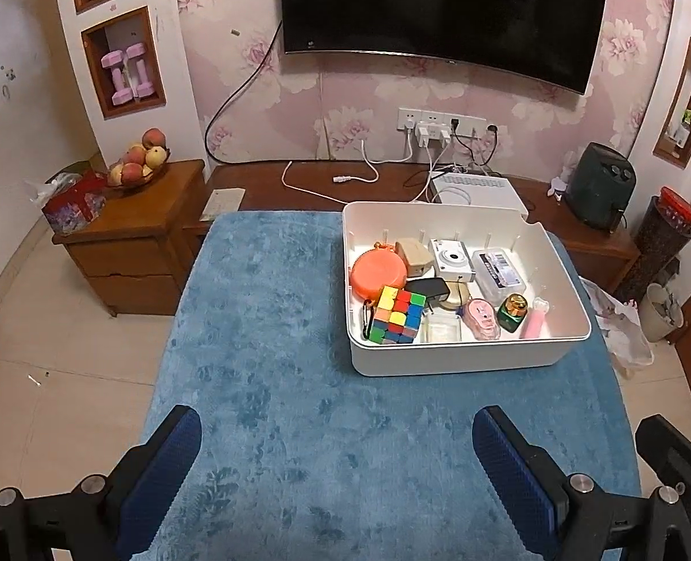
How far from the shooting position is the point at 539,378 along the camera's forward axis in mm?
407

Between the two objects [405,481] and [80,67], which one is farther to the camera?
[80,67]

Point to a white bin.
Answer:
(447, 362)

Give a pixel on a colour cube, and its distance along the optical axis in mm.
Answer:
(396,316), 404 mm

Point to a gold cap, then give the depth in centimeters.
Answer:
(512, 312), 43.9 centimeters

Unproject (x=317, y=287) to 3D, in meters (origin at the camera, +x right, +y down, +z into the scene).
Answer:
(-0.040, 0.010, 0.500)

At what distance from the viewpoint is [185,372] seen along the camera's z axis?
40.4 cm

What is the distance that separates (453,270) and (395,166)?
89.5cm

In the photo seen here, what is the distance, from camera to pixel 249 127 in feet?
3.893

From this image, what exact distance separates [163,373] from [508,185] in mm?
1228

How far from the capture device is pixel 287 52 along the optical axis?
93.5 centimetres

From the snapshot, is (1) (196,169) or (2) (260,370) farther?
(1) (196,169)

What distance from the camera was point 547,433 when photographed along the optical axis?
356 millimetres

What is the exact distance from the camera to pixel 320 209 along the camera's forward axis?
1096 millimetres

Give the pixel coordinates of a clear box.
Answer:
(499, 273)

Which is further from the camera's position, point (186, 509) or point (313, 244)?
point (313, 244)

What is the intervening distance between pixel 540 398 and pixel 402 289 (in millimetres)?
237

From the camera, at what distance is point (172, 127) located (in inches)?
41.74

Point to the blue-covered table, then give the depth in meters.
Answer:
[304,445], 0.352 meters

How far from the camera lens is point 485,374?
0.413m

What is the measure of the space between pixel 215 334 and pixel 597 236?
4.400 ft

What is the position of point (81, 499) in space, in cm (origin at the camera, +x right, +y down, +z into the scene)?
(-6.1, 4.9, 5.2)

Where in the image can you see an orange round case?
(379, 272)
